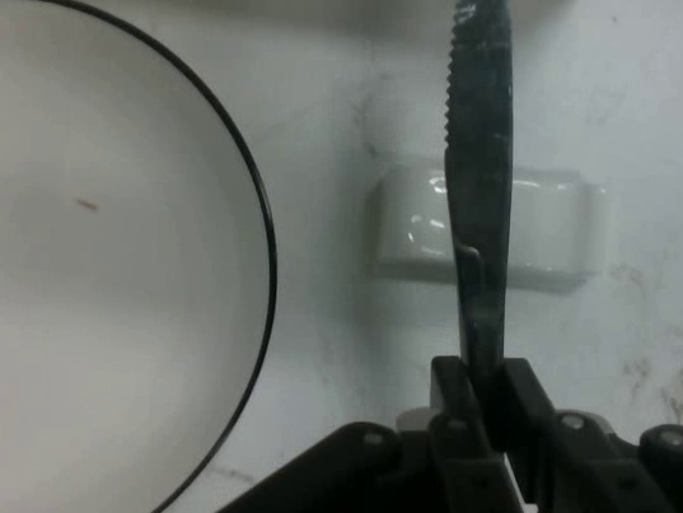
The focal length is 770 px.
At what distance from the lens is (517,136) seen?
10.29 inches

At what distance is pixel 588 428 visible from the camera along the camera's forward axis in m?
0.134

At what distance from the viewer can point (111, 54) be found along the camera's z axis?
24.8cm

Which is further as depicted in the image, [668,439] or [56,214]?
[56,214]

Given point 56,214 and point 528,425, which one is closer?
point 528,425

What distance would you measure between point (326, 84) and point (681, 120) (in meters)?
0.121

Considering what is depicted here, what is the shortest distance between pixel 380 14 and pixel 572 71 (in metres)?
0.069

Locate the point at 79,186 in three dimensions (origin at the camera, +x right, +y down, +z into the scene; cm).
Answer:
(-8.6, -2.3, 25.6)

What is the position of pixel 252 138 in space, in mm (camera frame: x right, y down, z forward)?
(-30, -40, 261)

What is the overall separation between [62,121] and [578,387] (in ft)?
0.626

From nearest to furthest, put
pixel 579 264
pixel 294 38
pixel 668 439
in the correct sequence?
pixel 668 439 < pixel 579 264 < pixel 294 38

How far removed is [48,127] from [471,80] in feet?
0.505

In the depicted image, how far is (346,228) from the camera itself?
10.15 inches

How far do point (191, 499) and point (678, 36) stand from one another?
0.739 ft

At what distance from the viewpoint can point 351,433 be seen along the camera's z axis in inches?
5.33

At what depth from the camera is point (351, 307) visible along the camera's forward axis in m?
0.255

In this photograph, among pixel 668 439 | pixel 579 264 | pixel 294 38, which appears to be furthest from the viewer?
pixel 294 38

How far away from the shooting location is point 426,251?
245 mm

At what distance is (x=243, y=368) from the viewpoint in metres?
0.241

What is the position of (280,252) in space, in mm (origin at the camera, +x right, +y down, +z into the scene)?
(-20, -1, 257)

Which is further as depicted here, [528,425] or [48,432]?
[48,432]

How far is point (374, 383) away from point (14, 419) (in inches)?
4.53

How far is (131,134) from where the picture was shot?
0.256 m
